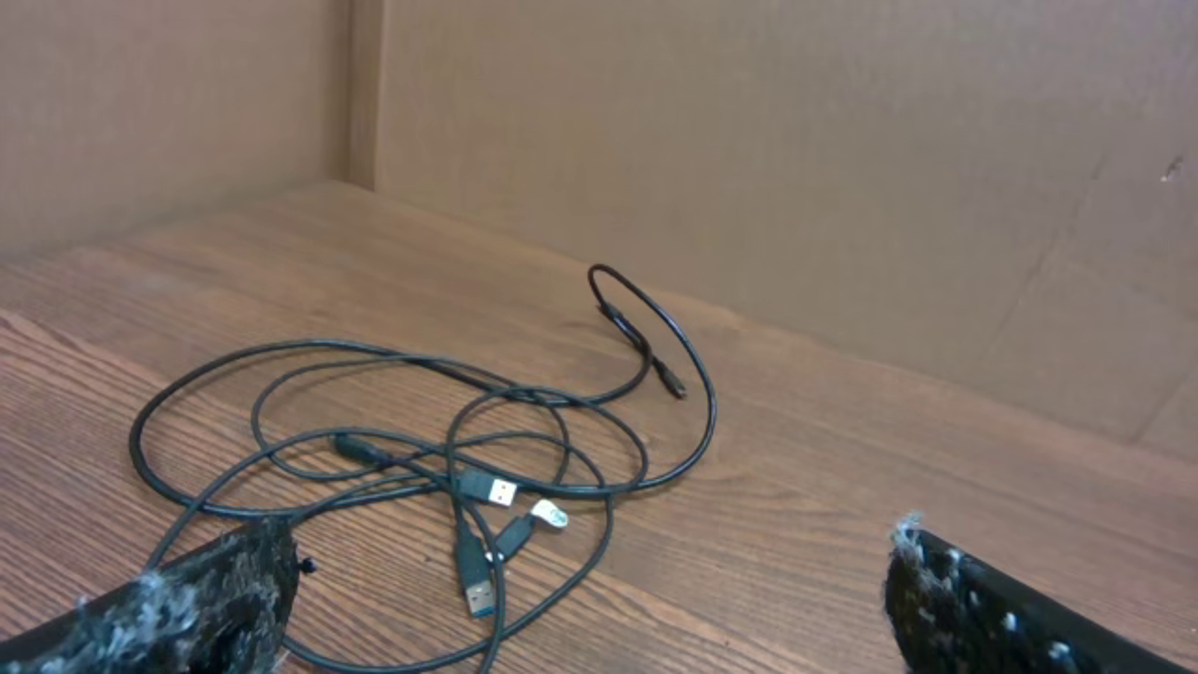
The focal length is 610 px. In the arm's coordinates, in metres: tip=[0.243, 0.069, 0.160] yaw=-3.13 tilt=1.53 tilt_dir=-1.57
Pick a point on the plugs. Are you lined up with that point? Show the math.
Plugs: at (498, 491)
Going straight down, the gripper lands: below the image
Error right in the image ~ -0.021 m
Error up in the image ~ 0.182 m
Image right, in the arm's axes = (cos(yaw), sin(yaw)) = (cos(-3.13), sin(-3.13)) = (-1.000, -0.012)
Image up, in the arm's axes = (-sin(yaw), cos(yaw)) = (0.012, -1.000)
Move = error right * image right + error up * image up = -0.021 * (-1.000, -0.012) + 0.182 * (0.012, -1.000) = (0.023, -0.182) m
Target = tip + move = (0.243, 0.069) + (0.023, -0.182) = (0.266, -0.113) m
Length of the move = sqrt(0.023**2 + (-0.182)**2) = 0.183 m
Lined up (within 0.02 m)? 0.183 >= 0.02, so no
